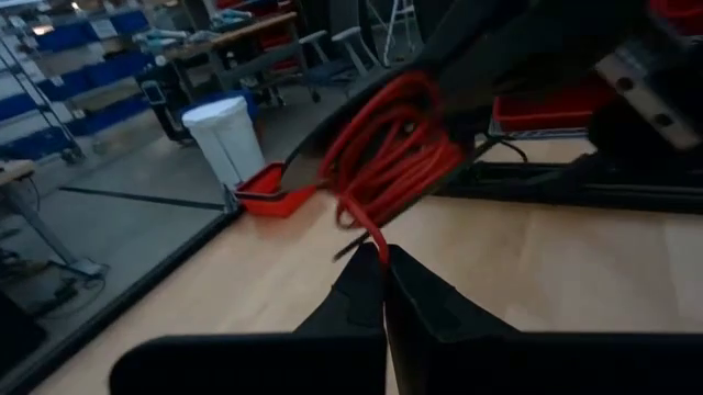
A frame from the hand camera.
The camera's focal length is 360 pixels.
Depth-wise, the surface at 154,262 or the coil at 387,154: which comes first? Answer in a sentence.
That would be the coil at 387,154.
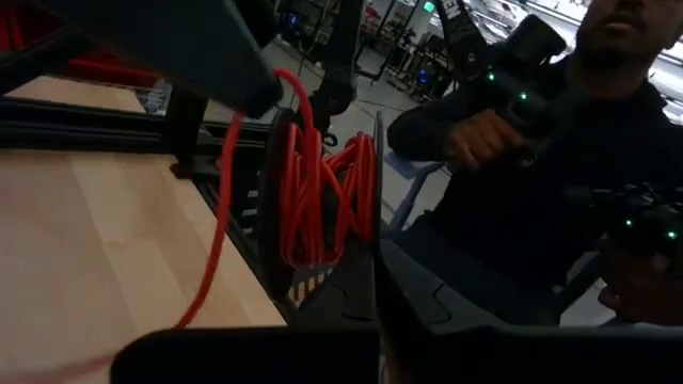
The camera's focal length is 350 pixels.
Depth-wise, the surface at 242,143 or the surface at 161,301: which comes first? Answer in a sentence.
That would be the surface at 161,301.
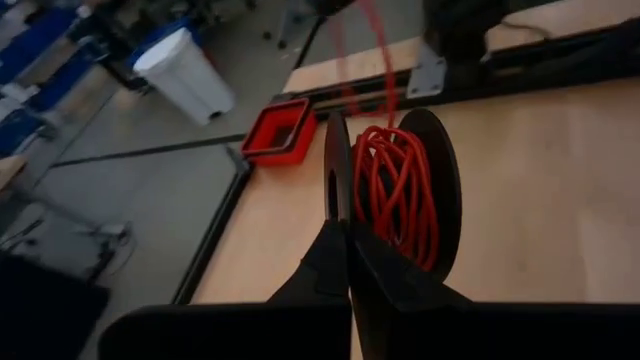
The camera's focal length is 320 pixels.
Depth-wise, the surface at 620,85 or the black spool at 440,190: which comes first? Answer in a sentence.
That would be the black spool at 440,190.
